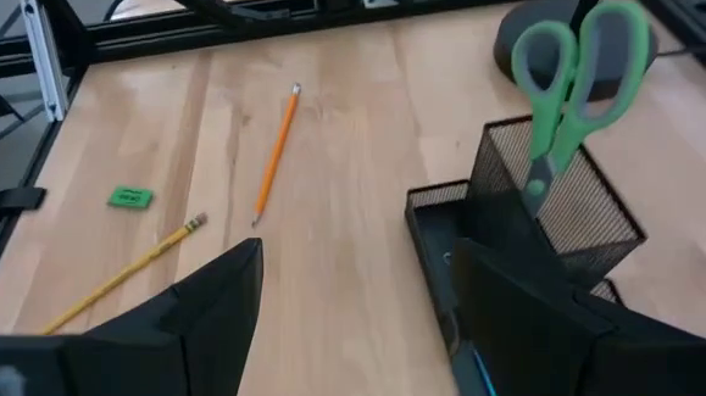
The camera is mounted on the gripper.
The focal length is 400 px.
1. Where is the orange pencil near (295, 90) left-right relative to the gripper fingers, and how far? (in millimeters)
Something like 36 mm left.
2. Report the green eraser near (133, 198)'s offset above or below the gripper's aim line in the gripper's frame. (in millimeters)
The up/down move of the end effector in its own frame that lines it up with the green eraser near (133, 198) is 94 mm down.
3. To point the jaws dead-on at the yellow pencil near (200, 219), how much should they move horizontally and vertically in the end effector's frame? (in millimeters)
Move the gripper 121 mm left and 105 mm down.
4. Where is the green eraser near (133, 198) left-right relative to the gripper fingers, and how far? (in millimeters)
Something like 195 mm left.
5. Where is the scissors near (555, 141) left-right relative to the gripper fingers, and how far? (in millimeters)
Something like 143 mm right.
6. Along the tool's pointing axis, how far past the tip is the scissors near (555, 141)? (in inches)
5.9 in from the fingertips.
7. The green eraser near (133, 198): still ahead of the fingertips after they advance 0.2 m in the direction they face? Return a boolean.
True
